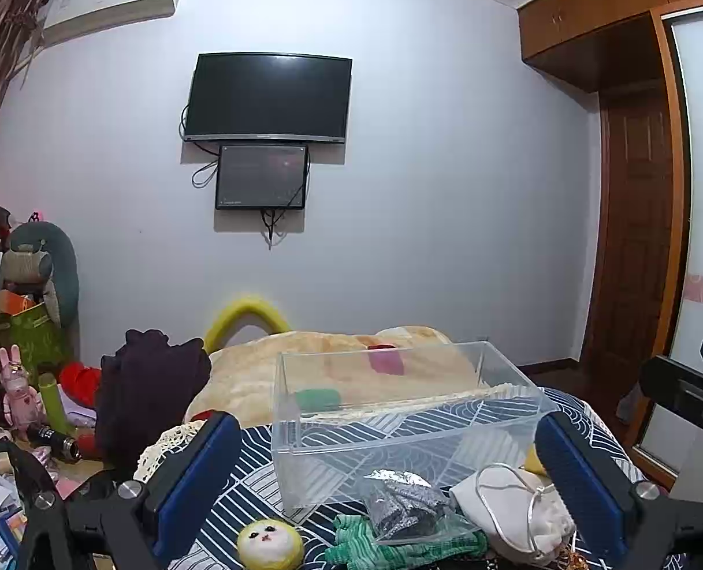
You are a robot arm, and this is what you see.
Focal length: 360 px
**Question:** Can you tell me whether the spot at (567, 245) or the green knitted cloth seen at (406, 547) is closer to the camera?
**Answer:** green knitted cloth seen at (406, 547)

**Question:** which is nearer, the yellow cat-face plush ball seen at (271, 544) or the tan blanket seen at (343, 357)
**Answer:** yellow cat-face plush ball

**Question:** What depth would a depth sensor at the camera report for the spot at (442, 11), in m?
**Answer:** 1.52

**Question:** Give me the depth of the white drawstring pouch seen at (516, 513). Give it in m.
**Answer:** 0.18

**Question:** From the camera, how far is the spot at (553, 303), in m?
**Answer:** 2.03

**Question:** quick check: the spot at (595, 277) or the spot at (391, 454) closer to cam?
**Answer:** spot at (391, 454)

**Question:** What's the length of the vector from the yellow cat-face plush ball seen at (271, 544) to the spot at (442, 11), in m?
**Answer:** 2.25

